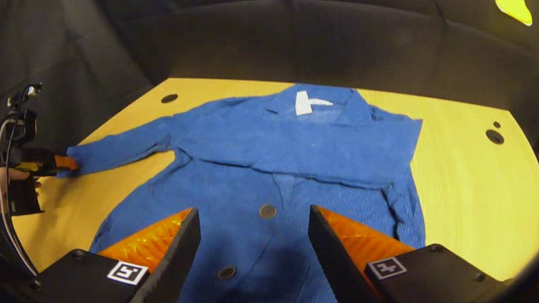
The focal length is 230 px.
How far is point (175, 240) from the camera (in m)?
0.097
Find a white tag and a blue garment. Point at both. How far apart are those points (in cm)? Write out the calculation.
White tag: at (302, 103), depth ≈ 48.7 cm
Blue garment: at (262, 155), depth ≈ 35.5 cm
Difference in the image plane ≈ 14.4 cm
Depth difference = 48.7 - 35.5 = 13.2 cm
Straight-line distance = √(difference in the image plane² + depth difference²) = √(14.4² + 13.2²) = 19.5 cm
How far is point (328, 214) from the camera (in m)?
0.125
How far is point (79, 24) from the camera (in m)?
0.551
